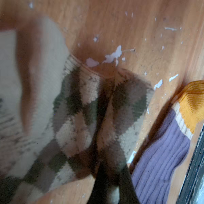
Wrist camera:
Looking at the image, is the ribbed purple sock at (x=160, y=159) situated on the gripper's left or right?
Right, I think.
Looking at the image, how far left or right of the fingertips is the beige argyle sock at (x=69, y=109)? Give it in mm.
Maybe 26 mm to the left.
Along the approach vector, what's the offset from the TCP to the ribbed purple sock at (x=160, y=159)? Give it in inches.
Approximately 1.4 in.
